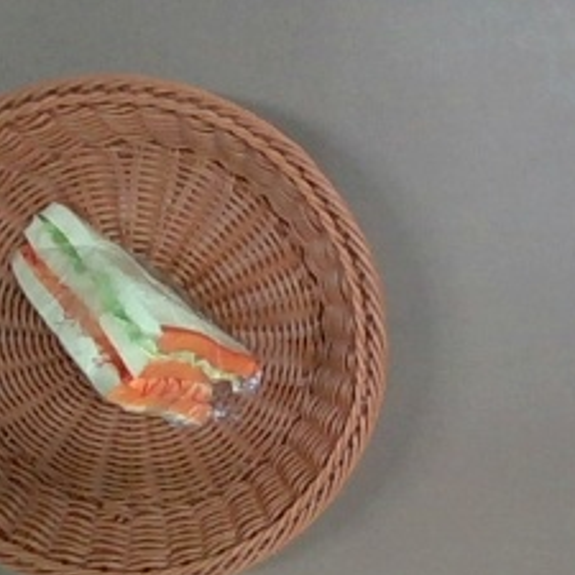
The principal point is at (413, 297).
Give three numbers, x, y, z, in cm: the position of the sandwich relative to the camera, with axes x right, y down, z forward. (-14.6, 1.0, 51.3)
